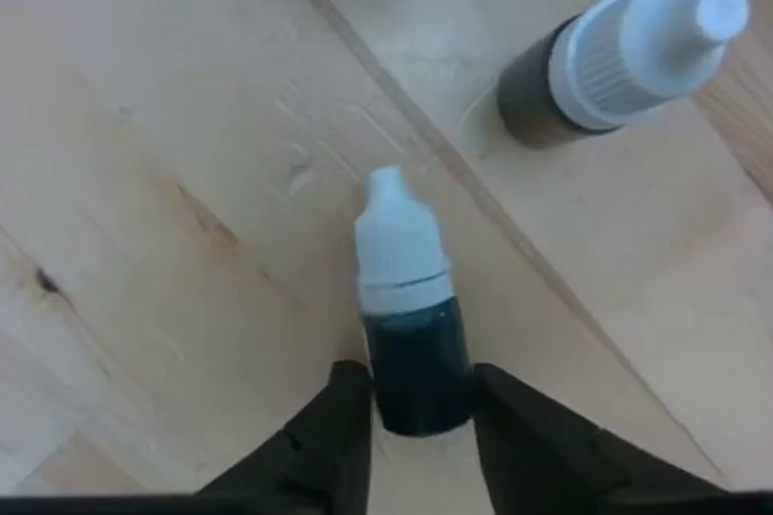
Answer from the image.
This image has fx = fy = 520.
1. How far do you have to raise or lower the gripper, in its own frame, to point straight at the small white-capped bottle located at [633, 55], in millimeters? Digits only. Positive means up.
61
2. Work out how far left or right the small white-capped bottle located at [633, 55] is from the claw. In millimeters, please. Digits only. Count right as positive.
22
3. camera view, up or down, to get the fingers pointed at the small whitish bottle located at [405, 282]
up
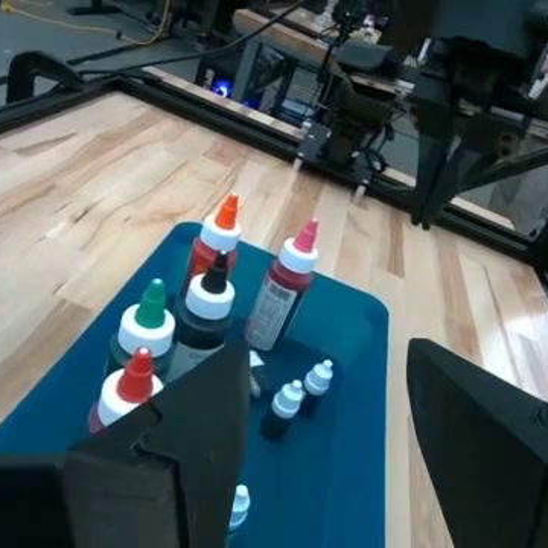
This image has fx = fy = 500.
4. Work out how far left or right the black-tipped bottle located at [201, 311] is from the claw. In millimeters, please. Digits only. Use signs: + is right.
-62
